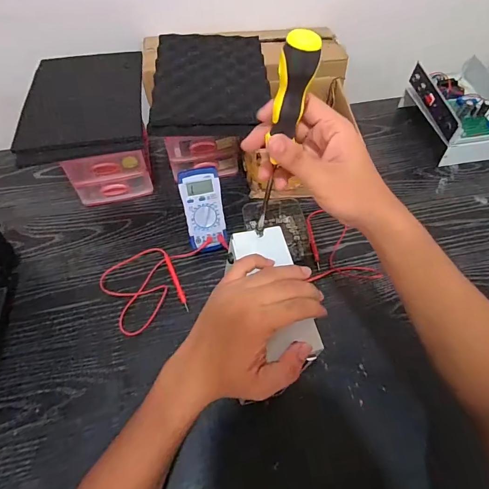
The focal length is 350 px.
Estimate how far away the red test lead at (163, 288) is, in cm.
56.7
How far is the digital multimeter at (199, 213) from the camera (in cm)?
60.5
